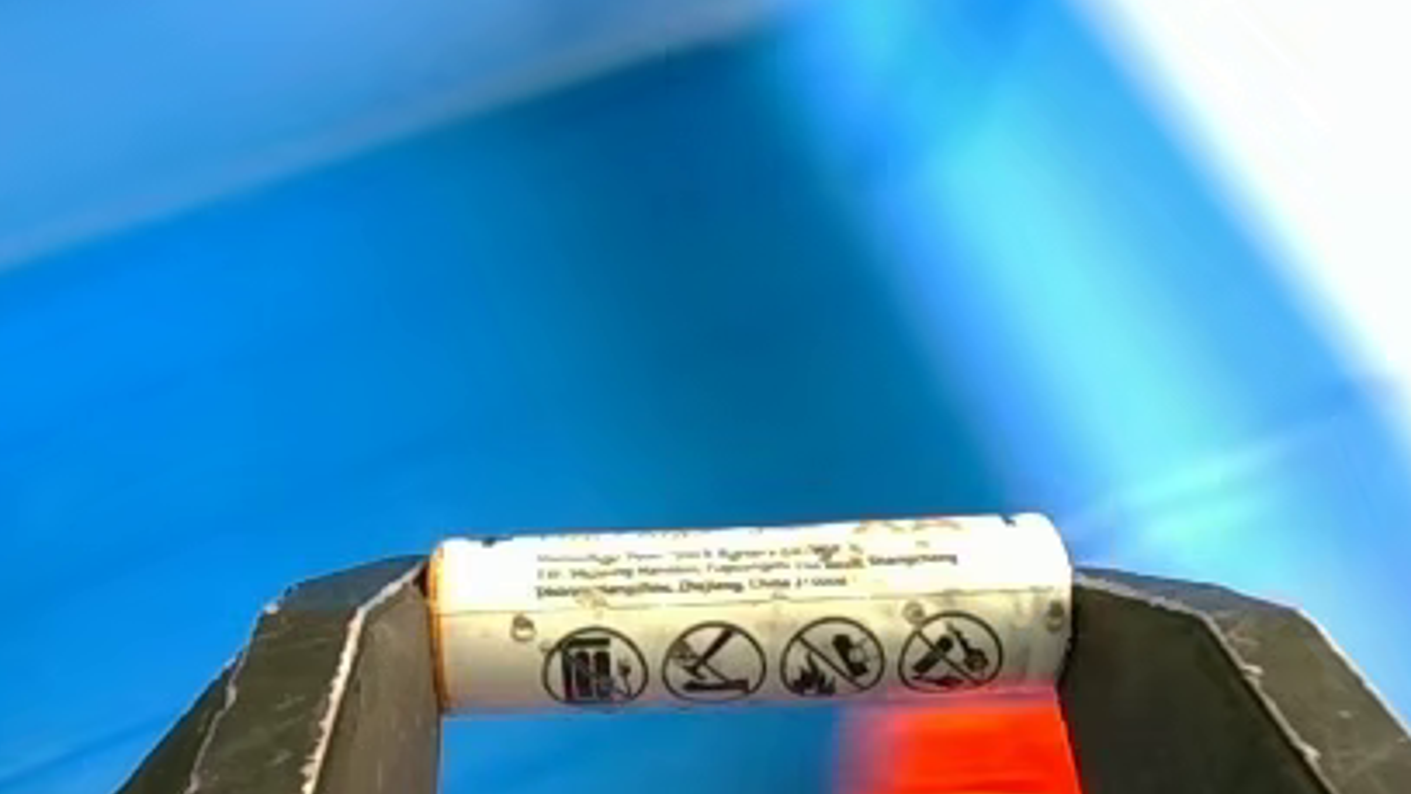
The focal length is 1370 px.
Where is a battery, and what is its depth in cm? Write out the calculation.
Location: (747, 618)
Edge pixels: (436, 628), (1070, 602)
Size in pixels = √((1070 - 436)² + (628 - 602)²) = 635 px
Physical size ≈ 4.6 cm
Distance = focal length × physical size / size in pixels = 1370 × 4.6 / 635 = 9.9 cm
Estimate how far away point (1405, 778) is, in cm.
6.6
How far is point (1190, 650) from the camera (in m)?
0.080
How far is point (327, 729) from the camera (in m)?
0.071
